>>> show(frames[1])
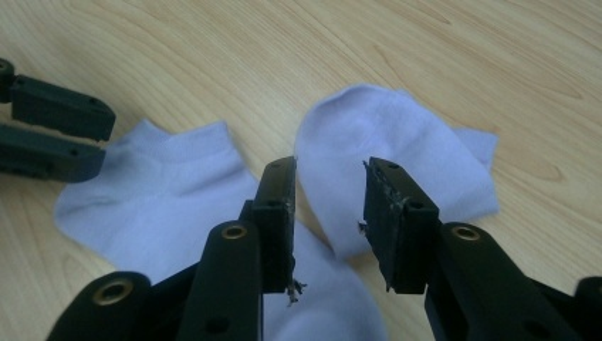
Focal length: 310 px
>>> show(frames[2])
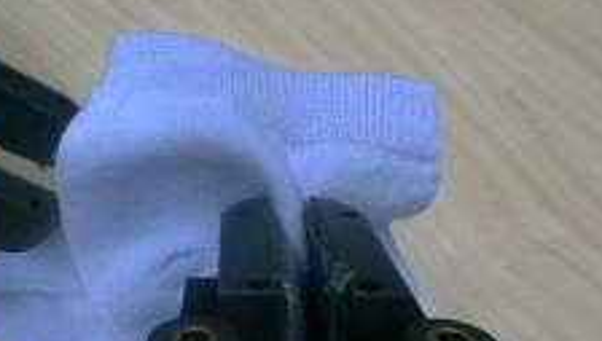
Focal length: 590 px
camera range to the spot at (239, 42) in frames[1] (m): 0.219
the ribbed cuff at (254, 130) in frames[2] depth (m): 0.106
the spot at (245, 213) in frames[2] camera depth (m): 0.096
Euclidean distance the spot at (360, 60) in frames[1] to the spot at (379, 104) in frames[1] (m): 0.055
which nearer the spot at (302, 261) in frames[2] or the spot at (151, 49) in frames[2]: spot at (302, 261) in frames[2]
